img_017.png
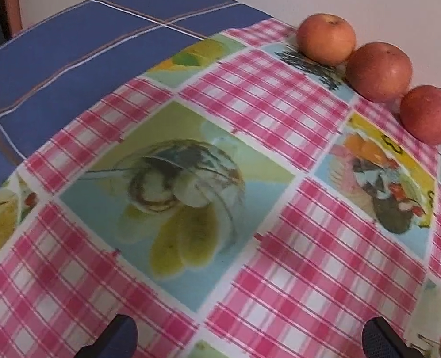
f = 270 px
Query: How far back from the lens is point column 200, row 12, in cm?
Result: Roughly 32.0 cm
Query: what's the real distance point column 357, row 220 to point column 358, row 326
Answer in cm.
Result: Roughly 7.1 cm
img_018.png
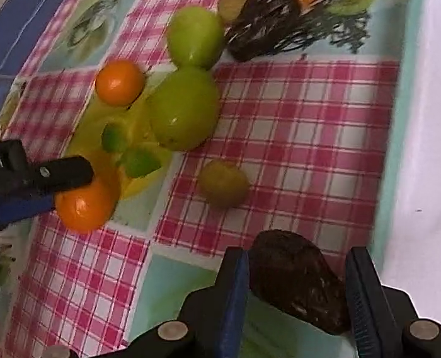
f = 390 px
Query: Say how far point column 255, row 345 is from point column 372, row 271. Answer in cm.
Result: Roughly 8.8 cm
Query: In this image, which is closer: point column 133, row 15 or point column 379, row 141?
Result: Point column 379, row 141
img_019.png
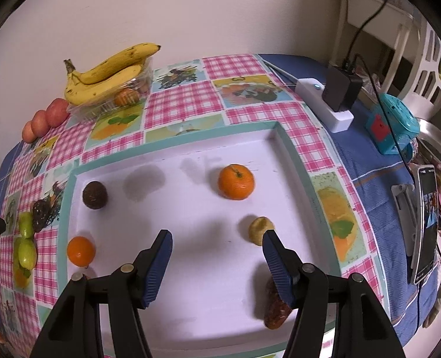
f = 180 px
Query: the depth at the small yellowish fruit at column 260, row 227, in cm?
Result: Roughly 14.3 cm
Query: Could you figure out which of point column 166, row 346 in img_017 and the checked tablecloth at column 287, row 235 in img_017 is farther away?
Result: The checked tablecloth at column 287, row 235 in img_017
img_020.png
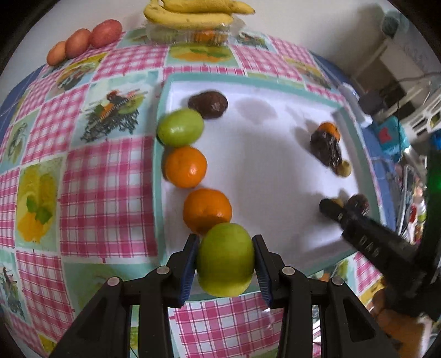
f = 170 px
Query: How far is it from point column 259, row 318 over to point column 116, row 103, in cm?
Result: Roughly 28.8 cm
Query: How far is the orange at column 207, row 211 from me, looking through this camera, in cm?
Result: Roughly 11.6 cm
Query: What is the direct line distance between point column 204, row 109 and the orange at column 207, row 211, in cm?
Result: Roughly 10.1 cm
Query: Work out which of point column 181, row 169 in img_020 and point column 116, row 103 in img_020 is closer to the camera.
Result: Point column 181, row 169 in img_020
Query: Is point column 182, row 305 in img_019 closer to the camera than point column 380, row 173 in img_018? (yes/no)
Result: Yes
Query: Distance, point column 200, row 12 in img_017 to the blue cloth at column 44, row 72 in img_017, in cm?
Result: Roughly 20.9 cm
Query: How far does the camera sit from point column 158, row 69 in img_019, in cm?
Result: Roughly 35.3 cm
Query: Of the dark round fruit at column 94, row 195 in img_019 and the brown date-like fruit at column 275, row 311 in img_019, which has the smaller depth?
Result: The brown date-like fruit
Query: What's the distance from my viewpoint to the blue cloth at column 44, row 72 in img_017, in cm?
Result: Roughly 21.8 cm
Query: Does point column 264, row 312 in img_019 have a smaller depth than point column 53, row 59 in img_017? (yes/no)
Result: Yes
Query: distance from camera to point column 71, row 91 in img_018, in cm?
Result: Roughly 31.3 cm
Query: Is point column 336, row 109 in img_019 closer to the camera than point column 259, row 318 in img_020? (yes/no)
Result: No
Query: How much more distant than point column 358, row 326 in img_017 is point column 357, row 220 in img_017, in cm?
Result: Roughly 3.9 cm
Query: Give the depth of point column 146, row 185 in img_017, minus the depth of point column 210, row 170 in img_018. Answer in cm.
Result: -2.7 cm
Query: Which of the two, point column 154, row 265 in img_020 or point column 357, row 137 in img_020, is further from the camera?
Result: Point column 357, row 137 in img_020
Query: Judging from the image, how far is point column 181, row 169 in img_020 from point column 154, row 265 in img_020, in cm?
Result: Roughly 8.4 cm
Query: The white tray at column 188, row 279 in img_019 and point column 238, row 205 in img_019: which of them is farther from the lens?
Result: Point column 238, row 205 in img_019
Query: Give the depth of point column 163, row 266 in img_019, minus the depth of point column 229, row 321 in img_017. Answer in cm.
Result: -3.4 cm
